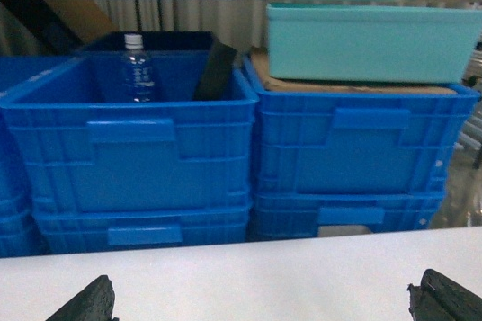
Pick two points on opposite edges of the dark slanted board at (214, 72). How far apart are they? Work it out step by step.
Real size ≈ 4.5 cm
Endpoints: (204, 69), (229, 78)
Size in the image = √((229 - 204)² + (78 - 69)²) = 27 px
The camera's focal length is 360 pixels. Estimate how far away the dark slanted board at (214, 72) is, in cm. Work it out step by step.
Distance from the camera = focal length × real size / size in the image = 360 × 4.5 / 27 = 60.0 cm
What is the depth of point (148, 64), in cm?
71.9
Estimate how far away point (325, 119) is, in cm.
50.5
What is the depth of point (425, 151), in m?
0.54
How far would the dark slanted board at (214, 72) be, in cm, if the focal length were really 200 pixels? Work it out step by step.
Distance from the camera = focal length × real size / size in the image = 200 × 4.5 / 27 = 33.3 cm
